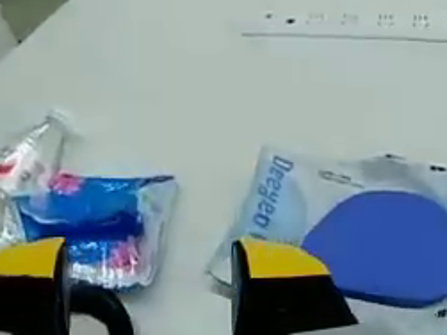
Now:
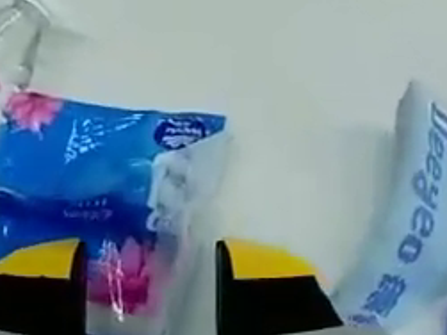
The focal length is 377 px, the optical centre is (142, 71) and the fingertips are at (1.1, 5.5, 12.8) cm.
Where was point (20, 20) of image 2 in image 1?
[50, 129]
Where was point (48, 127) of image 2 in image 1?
[76, 192]
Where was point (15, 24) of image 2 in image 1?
[47, 131]
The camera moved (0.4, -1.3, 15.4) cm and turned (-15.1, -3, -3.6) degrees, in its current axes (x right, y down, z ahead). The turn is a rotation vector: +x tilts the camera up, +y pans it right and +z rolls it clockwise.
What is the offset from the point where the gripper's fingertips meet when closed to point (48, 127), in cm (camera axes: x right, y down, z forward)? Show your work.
Match in image 1: (76, 192)
Lens distortion: too large to triangulate
Depth by eye: about 19.3 cm
Right of the camera = (x - centre x) * depth / focal length = (48 - 142) * 19.3 / 377 = -4.8 cm
Down from the camera = (y - centre y) * depth / focal length = (127 - 71) * 19.3 / 377 = 2.9 cm
Offset = (right, down, depth) - fingertips = (-4.8, 2.9, 19.3) - (1.1, 5.5, 12.8) = (-5.9, -2.6, 6.5) cm
Between the fingers? no
